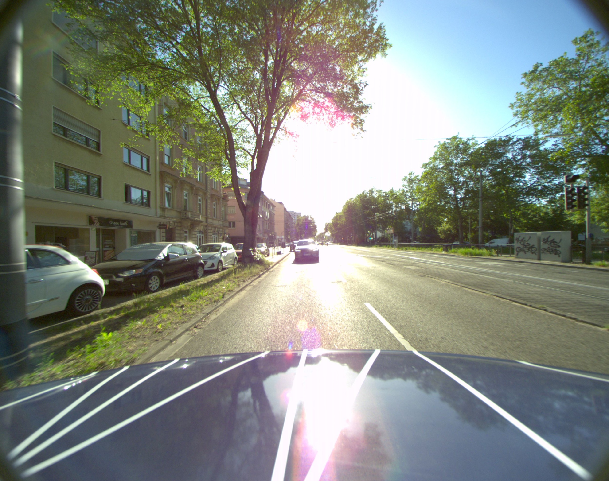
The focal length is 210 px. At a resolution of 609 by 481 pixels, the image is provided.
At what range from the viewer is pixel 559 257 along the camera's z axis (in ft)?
37.7

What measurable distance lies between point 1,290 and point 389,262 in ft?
44.3

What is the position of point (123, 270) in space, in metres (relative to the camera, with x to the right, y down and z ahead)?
(-4.94, 0.75, 5.79)

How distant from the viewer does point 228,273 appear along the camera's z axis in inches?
401

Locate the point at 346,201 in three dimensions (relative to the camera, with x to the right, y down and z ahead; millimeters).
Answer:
(14907, -15003, 77790)

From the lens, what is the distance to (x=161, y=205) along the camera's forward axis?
18.2 m

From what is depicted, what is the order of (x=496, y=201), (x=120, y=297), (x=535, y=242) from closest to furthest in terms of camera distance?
(x=120, y=297)
(x=535, y=242)
(x=496, y=201)

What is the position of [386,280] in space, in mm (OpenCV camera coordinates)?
(3033, 1392, 8035)

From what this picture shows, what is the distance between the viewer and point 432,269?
32.6 feet

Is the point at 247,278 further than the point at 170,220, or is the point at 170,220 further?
the point at 170,220

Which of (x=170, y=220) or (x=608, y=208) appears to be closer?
(x=170, y=220)

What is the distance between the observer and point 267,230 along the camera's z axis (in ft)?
190

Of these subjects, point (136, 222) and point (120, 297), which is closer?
point (120, 297)

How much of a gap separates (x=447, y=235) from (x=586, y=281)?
65207 millimetres

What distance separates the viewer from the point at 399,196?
51609mm

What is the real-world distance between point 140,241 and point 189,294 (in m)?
15.6

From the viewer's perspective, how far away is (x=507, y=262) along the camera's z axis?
496 inches

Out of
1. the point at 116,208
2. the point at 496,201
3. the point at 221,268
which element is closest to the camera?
the point at 221,268

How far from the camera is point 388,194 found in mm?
63007

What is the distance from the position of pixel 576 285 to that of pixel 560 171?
26678 millimetres

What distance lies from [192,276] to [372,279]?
692cm

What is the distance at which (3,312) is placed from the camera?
220 centimetres

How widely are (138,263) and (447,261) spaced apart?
15644 mm
